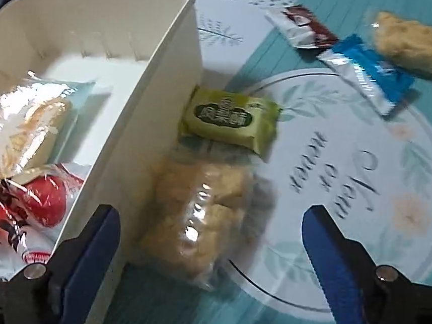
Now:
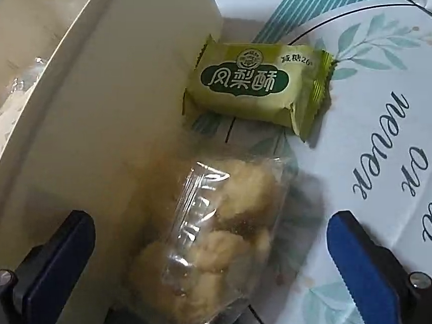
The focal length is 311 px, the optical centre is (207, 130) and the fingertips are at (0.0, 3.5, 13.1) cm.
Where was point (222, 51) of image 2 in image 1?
[207, 95]
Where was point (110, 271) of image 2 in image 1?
[127, 240]
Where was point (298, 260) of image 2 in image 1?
[259, 229]
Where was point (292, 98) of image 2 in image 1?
[254, 130]
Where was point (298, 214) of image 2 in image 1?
[258, 202]
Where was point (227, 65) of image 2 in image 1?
[212, 105]
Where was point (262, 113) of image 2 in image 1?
[233, 139]
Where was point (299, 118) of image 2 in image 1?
[258, 143]
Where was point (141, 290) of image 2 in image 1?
[152, 251]
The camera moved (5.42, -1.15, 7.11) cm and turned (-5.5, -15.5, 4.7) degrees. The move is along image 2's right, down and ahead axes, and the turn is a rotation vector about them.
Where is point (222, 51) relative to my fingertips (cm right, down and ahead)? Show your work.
Same point in image 1: (207, 95)
Lens distortion: small
Without the rotation = (207, 95) rotated by (5.5, 15.5, -4.7) degrees = (290, 59)
Disparity in x = 290 − 222 = 68 px
Pixels from centre = 290 − 207 = 83 px
Depth = (focal length × move right − pixels from centre × move ahead) / disparity = (311 × 5.42 − 83 × 7.11) / 68 = (1685.62 − 590.13) / 68 = 1095.49 / 68 = 16.1 cm
Right of the camera = (x − centre x) × depth / focal length = (222 − 207) × 16.1 / 311 = 0.8 cm
Down from the camera = (y − centre y) × depth / focal length = (51 − 130) × 16.1 / 311 = -4.1 cm
Offset = (right, down, depth) − fingertips = (0.8, -4.1, 16.1) − (0.0, 3.5, 13.1) = (0.8, -7.6, 3.0) cm
Between the fingers? no
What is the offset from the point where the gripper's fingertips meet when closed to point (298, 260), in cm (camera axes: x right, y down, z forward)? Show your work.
Same point in image 1: (259, 229)
Lens distortion: too large to triangulate
Depth ≈ 11.7 cm
Right of the camera ≈ 3.7 cm
Down from the camera ≈ 5.4 cm
Offset = (right, down, depth) − fingertips = (3.7, 5.4, 11.7) − (0.0, 3.5, 13.1) = (3.7, 1.9, -1.4) cm
Between the fingers? maybe
